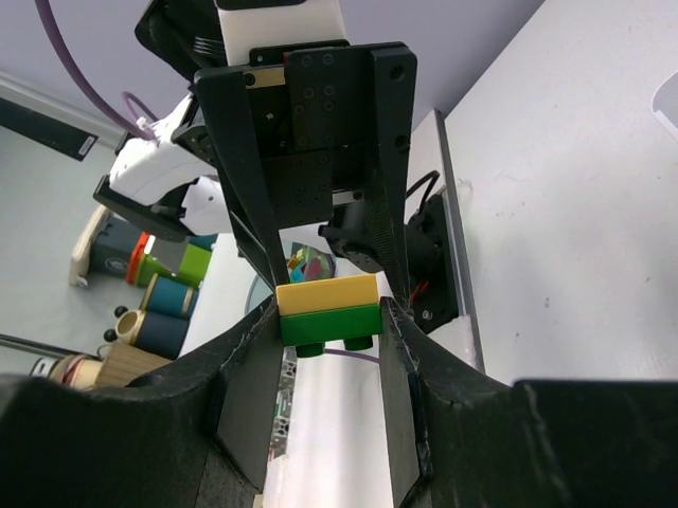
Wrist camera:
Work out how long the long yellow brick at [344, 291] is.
3.1 centimeters
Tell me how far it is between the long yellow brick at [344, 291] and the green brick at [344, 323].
1.0 centimeters
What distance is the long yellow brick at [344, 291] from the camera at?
13.4 centimeters
